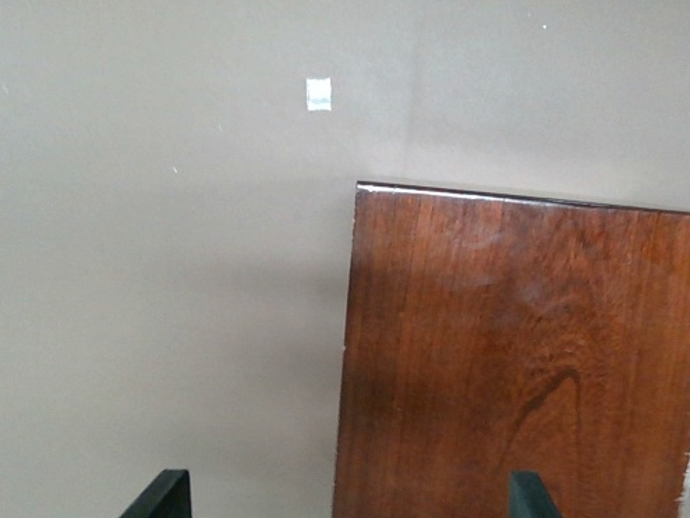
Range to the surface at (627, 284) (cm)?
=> 34.7
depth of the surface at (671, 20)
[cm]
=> 51.1
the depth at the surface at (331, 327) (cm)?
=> 58.6
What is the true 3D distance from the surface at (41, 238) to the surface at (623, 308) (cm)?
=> 56.8
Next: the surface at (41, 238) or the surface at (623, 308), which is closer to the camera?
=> surface at (623, 308)
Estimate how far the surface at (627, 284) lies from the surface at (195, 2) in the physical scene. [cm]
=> 46.9
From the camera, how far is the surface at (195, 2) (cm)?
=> 54.3
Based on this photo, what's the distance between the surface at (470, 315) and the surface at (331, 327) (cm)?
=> 25.1
